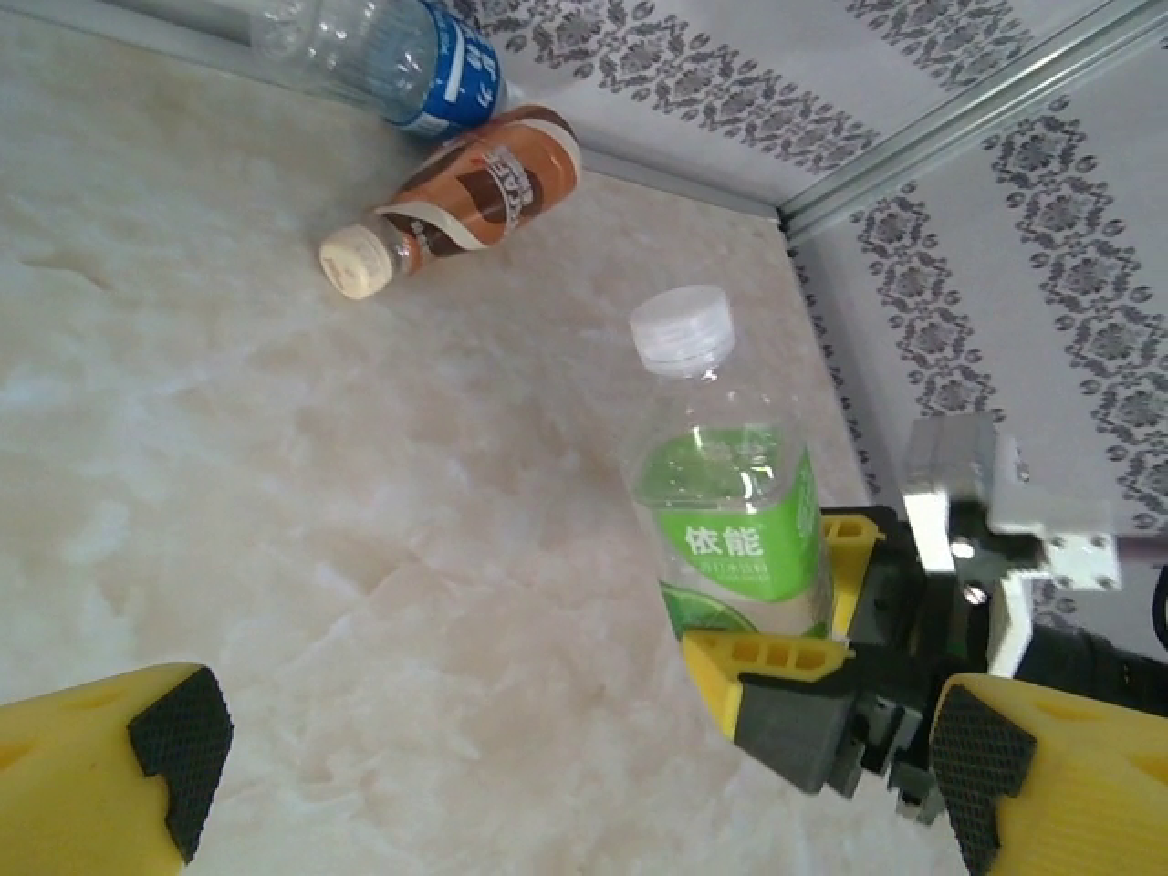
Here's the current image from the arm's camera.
To grasp the white cap at x=683, y=329, the gripper must open about 3.2 cm.
In camera coordinates, the white cap at x=683, y=329 has a depth of 22.4 cm.
The blue label sits 38.3 cm from the camera.
